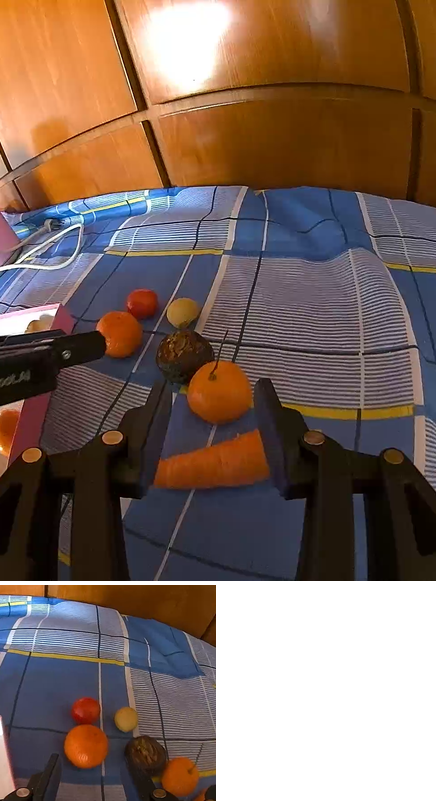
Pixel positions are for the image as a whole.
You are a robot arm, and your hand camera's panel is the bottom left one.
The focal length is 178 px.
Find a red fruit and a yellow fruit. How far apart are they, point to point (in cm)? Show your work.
Red fruit: at (86, 710), depth ≈ 17.3 cm
Yellow fruit: at (126, 719), depth ≈ 18.0 cm
Offset across the image ≈ 4.2 cm
Depth offset = 18.0 - 17.3 = 0.7 cm
Total distance = √(offset across the image² + depth offset²) = √(4.2² + 0.7²) = 4.3 cm
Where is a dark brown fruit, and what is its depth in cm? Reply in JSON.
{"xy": [144, 754], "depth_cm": 15.8}
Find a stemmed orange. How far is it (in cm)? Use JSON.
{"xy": [180, 777], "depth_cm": 14.4}
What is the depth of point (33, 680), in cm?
20.1
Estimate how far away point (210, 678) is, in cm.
27.8
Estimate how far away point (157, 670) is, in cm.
25.1
